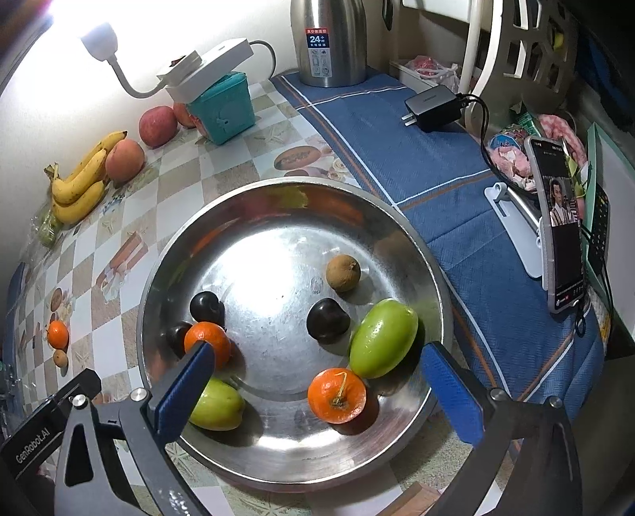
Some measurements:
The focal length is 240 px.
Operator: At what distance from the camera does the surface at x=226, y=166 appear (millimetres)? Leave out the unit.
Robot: 260
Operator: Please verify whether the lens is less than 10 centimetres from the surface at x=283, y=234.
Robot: no
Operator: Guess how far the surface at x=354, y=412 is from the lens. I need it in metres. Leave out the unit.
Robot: 0.13
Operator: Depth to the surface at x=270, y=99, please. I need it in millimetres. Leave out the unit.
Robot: 326
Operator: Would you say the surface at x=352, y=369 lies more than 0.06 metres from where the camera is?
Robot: yes
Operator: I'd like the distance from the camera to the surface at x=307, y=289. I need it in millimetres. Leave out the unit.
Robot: 190
